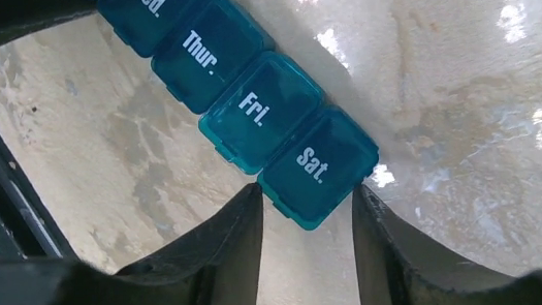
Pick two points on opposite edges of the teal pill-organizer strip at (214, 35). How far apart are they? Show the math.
Actual span ≈ 4.1 cm
Edges: (165, 83), (242, 10)
Span in the image = √((242 − 165)² + (83 − 10)²) = 106 px
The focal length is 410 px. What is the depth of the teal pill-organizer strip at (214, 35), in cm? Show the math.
Depth = focal length × actual span / span in the image = 410 × 4.1 / 106 = 15.9 cm
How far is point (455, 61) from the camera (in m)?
0.147
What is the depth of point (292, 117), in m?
0.147
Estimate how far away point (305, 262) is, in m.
0.200
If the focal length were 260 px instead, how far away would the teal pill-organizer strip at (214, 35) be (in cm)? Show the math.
Depth = focal length × actual span / span in the image = 260 × 4.1 / 106 = 10.1 cm
